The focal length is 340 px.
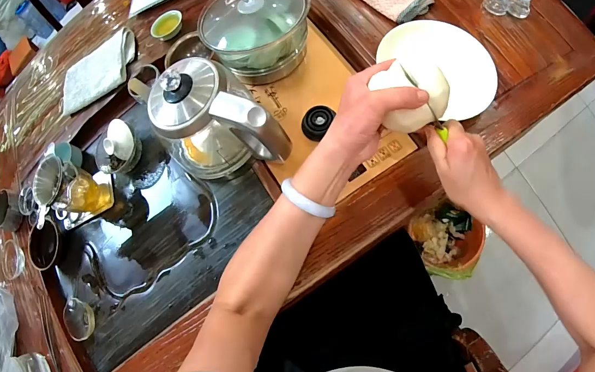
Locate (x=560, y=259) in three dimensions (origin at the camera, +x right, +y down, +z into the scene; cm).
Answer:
(24.1, 6.5, 23.4)

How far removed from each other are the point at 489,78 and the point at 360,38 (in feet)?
0.688

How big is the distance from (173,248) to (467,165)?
41.3cm

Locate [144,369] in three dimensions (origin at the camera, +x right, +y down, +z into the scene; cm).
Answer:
(-23.3, 24.4, 38.9)

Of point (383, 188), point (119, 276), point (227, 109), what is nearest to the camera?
point (227, 109)

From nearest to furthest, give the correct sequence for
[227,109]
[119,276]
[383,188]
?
[227,109] < [383,188] < [119,276]

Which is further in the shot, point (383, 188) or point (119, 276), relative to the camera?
point (119, 276)

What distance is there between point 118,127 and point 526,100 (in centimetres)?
64.4

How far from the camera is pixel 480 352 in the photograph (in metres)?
0.388

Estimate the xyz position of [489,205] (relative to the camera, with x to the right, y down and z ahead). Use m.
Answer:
(0.184, 0.017, 0.285)

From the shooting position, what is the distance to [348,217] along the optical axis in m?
0.416

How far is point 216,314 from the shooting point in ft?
1.041

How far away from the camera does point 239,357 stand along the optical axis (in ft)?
0.887

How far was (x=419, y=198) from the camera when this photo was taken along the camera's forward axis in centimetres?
41.5

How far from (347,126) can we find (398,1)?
315mm

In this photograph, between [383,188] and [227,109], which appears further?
[383,188]

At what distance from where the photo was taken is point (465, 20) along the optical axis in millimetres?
476

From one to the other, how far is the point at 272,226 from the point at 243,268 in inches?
2.07

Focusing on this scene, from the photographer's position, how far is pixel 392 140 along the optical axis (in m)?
0.468

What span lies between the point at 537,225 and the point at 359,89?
8.72 inches

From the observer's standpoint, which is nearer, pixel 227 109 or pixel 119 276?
pixel 227 109

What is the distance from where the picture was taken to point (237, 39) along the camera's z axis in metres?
0.493

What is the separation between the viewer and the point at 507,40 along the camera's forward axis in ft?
1.495
